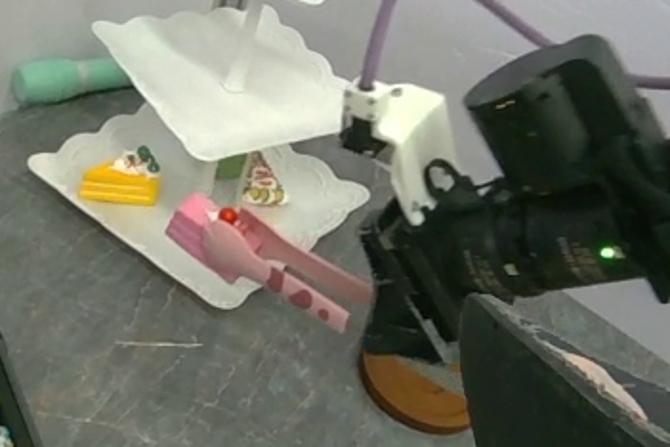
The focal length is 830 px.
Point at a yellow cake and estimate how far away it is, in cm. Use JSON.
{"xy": [123, 182], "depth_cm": 75.2}
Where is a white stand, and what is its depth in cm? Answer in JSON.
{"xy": [241, 92], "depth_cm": 71.8}
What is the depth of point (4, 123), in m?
0.83
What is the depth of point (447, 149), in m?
0.48
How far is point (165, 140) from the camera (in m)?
0.81
